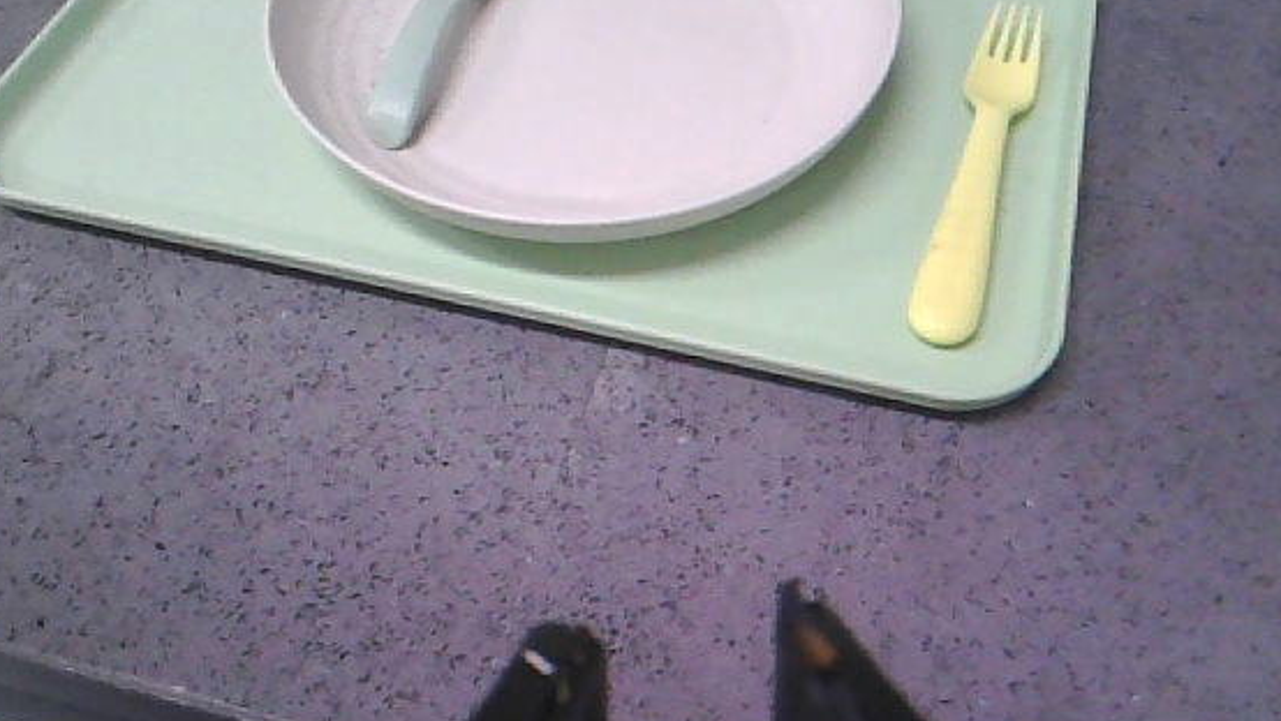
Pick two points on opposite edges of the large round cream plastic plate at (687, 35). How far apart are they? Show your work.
Actual span ≈ 21.5 cm
Edge pixels: (271, 50), (893, 50)
Span in pixels = 893 - 271 = 622 px
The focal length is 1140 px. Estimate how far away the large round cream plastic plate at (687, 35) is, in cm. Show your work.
Depth = focal length * actual span / span in pixels = 1140 * 21.5 / 622 = 39.4 cm
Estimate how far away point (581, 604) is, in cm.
31.1
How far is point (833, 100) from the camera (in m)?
0.41
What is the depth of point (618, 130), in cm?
40.9
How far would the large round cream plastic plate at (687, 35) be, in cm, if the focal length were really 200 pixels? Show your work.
Depth = focal length * actual span / span in pixels = 200 * 21.5 / 622 = 6.9 cm
